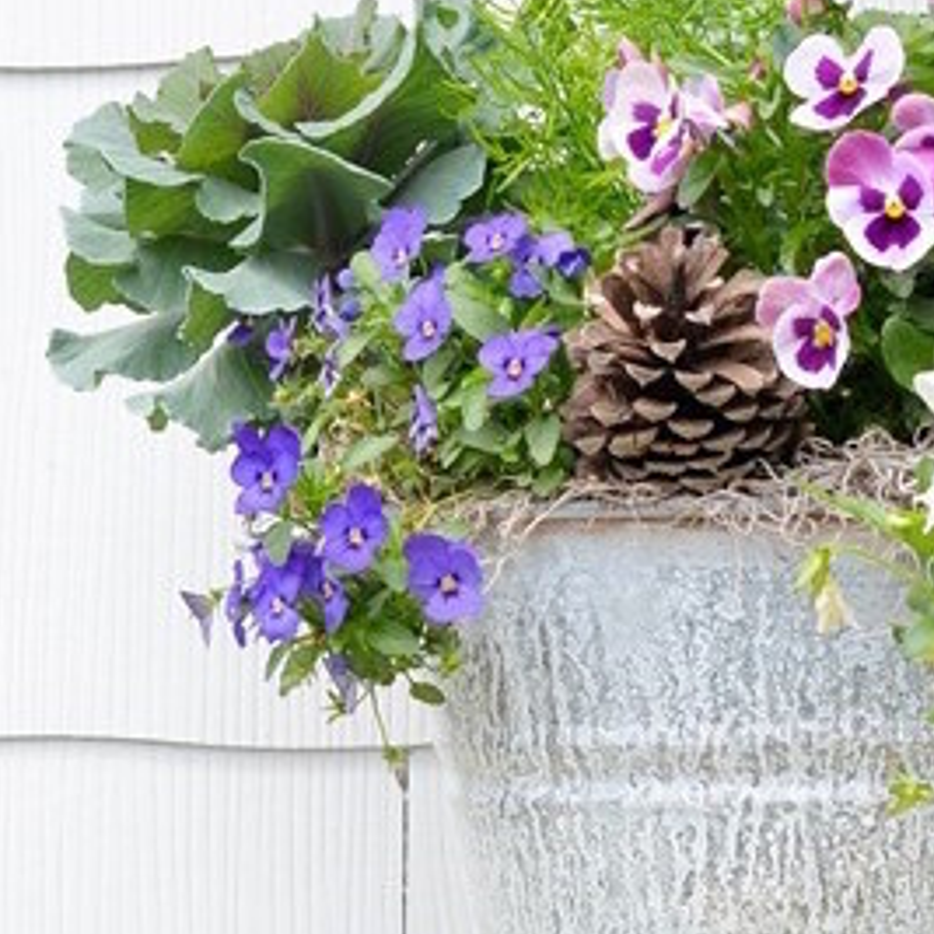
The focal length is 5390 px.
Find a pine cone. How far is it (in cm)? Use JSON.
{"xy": [676, 372], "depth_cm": 192.9}
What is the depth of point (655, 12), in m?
2.08
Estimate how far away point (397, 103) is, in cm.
207.2
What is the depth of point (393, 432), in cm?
198.7
